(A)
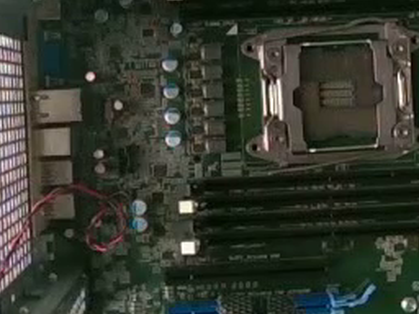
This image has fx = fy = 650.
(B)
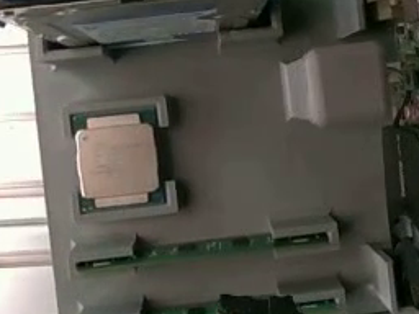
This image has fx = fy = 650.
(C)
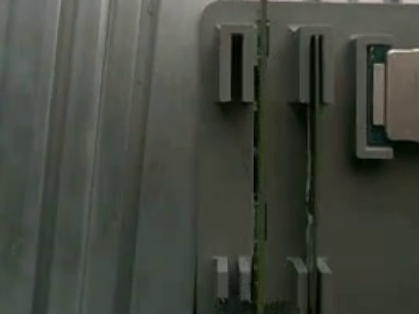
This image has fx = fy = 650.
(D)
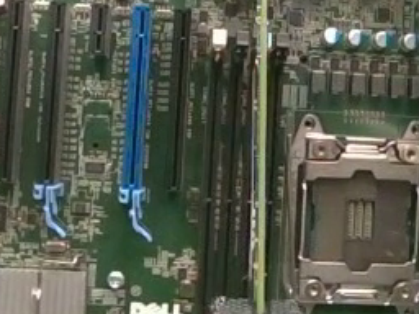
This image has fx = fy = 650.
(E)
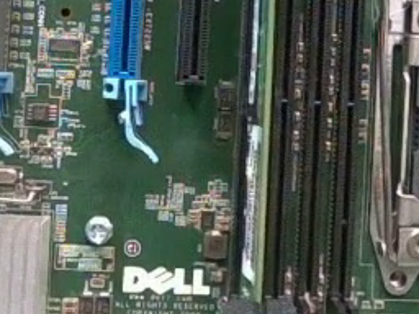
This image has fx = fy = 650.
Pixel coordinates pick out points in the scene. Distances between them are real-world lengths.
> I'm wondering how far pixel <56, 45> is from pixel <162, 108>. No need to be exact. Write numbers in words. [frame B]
Sixty-seven millimetres.
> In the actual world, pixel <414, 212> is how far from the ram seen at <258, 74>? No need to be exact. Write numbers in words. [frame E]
Sixty-six millimetres.
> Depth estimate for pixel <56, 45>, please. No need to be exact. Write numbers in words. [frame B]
Three hundred thirty millimetres.
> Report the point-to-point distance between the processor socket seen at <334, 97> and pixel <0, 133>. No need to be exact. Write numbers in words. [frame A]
One hundred seventy-eight millimetres.
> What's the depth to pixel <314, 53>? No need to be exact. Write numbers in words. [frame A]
Three hundred fifty-four millimetres.
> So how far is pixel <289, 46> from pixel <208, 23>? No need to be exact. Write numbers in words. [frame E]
Twenty-six millimetres.
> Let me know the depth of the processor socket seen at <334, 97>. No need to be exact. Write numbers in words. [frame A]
Three hundred fifty-seven millimetres.
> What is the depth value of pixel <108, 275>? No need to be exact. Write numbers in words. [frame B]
Three hundred seventy-six millimetres.
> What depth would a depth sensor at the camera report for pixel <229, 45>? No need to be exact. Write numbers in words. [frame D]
Three hundred eighteen millimetres.
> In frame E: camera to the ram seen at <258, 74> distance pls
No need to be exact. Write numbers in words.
One hundred eighty-five millimetres.
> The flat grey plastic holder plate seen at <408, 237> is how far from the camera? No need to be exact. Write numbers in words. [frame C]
Three hundred seventeen millimetres.
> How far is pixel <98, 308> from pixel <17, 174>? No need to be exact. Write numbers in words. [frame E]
Forty-eight millimetres.
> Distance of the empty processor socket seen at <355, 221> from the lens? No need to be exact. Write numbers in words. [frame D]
Three hundred thirty millimetres.
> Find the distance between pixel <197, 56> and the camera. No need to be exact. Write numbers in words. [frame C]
Three hundred fifteen millimetres.
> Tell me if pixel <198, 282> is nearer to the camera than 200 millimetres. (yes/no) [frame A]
No.
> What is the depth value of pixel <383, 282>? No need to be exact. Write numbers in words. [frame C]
Three hundred eighteen millimetres.
